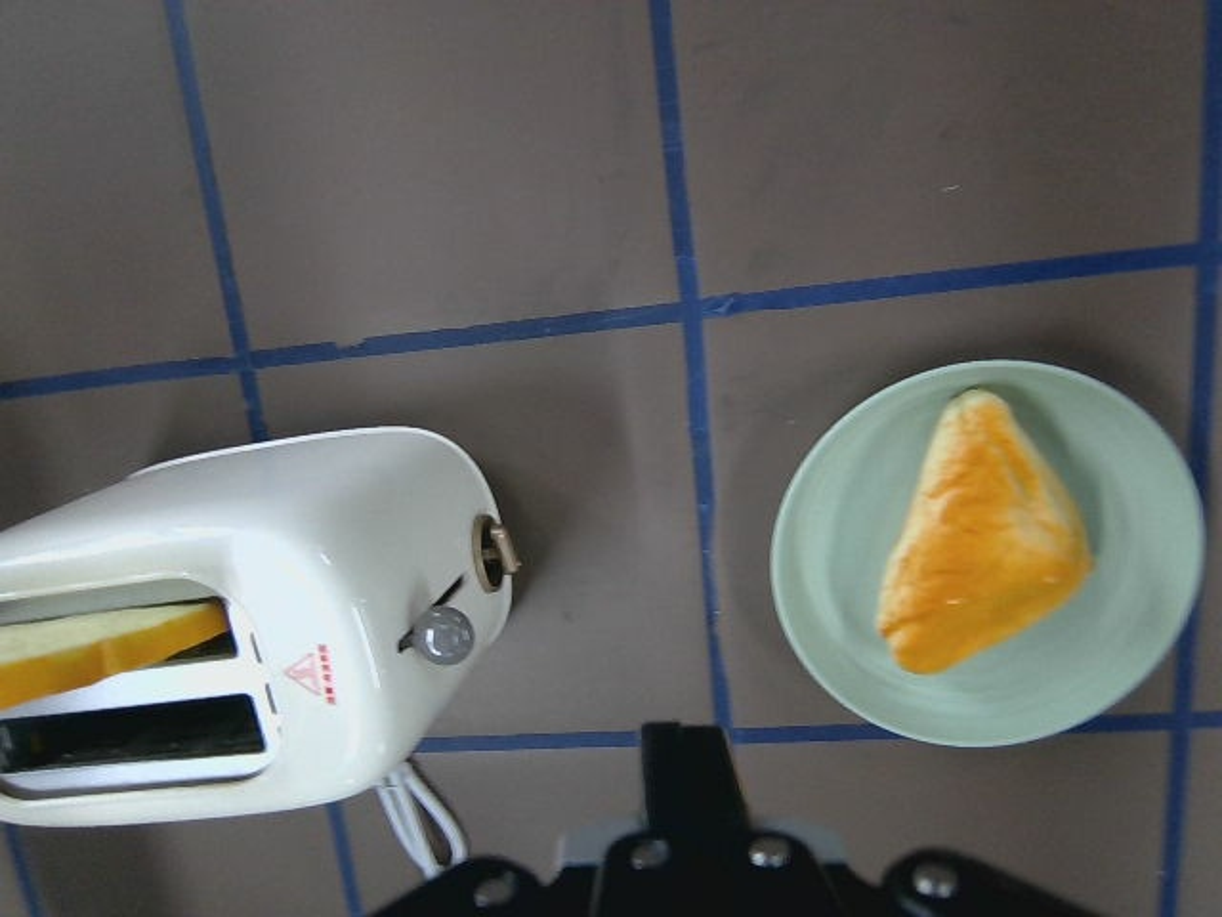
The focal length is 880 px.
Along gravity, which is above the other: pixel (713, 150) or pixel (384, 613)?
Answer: Pixel (384, 613)
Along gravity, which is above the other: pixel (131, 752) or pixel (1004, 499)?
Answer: Pixel (131, 752)
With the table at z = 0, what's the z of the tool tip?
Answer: 30.6 cm
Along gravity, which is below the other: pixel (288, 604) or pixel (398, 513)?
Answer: Pixel (398, 513)
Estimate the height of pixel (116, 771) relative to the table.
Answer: 15.6 cm
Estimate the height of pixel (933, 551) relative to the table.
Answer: 4.1 cm
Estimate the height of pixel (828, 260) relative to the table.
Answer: 0.0 cm
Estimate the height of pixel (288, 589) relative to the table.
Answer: 16.2 cm
